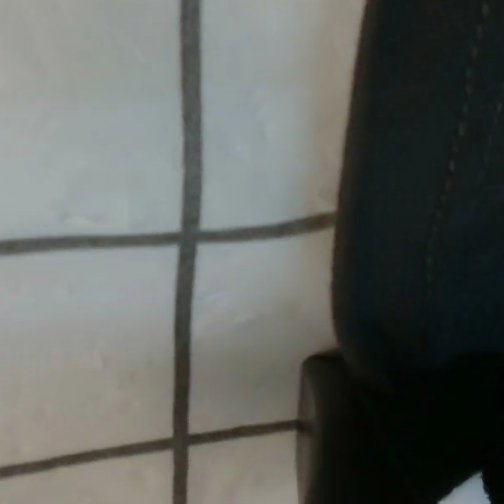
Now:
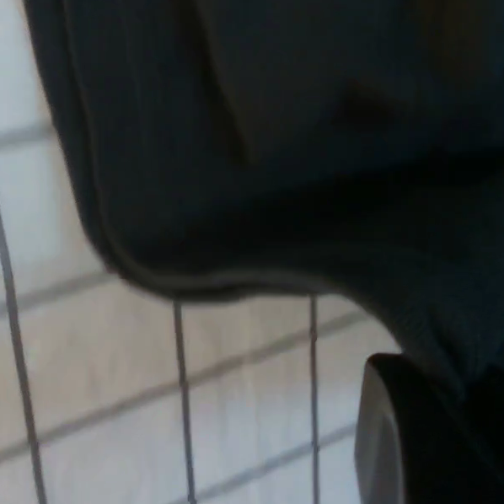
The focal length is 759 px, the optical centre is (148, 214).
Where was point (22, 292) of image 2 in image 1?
[204, 211]
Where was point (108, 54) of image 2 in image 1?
out of view
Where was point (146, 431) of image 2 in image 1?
hidden
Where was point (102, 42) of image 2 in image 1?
out of view
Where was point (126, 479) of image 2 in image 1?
out of view
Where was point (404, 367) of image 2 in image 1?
on the gripper
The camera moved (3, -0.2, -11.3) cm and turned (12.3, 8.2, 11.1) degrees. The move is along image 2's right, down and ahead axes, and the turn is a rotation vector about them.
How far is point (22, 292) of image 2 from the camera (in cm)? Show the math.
Match in image 1: (204, 211)
Lens distortion: small
Corrected for the turn = (204, 211) rotated by (-12.3, -8.2, -11.1) degrees = (110, 375)
Shift in x = 110 - 22 = 88 px
Pixels from centre = 110 - 148 = -38 px
Depth = (focal length * move right - pixels from centre * move ahead) / shift = (759 * 3 - (-38) * (-11.3)) / 88 = (2277 - 429.4) / 88 = 1847.6 / 88 = 21.0 cm
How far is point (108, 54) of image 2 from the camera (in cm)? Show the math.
Match in image 1: out of view, so can't triangulate
Depth by eye ≈ 19.3 cm
